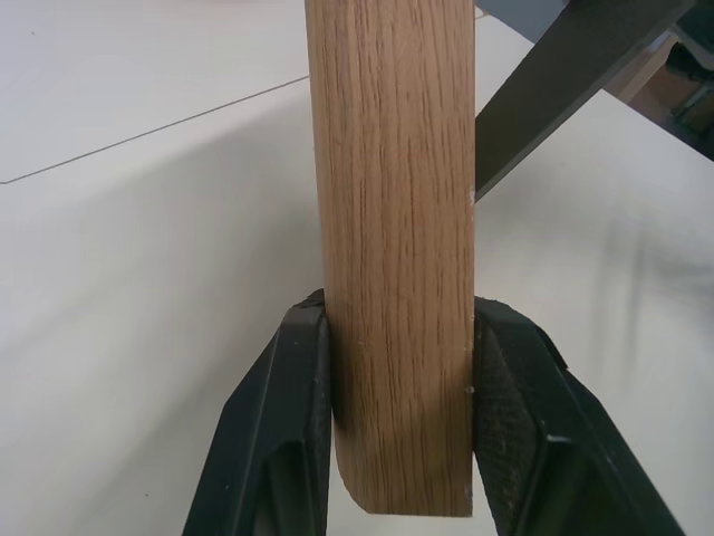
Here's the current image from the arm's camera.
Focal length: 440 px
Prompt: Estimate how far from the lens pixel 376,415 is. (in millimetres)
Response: 83 mm.

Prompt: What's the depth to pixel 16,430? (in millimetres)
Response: 136 mm.

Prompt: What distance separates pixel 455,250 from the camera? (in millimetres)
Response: 79 mm.

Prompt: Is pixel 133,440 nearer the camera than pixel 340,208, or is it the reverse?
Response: Pixel 340,208.

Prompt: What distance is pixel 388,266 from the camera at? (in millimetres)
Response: 80 mm.

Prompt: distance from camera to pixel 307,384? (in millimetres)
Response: 66 mm.

